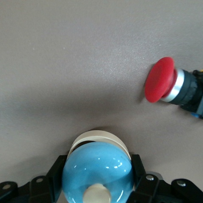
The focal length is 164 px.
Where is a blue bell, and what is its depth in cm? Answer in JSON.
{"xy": [98, 173], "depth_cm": 11.6}
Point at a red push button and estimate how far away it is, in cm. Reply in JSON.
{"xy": [193, 90], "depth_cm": 12.2}
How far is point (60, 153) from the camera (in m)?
0.155
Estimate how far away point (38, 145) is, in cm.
15.3
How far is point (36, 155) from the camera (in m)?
0.154
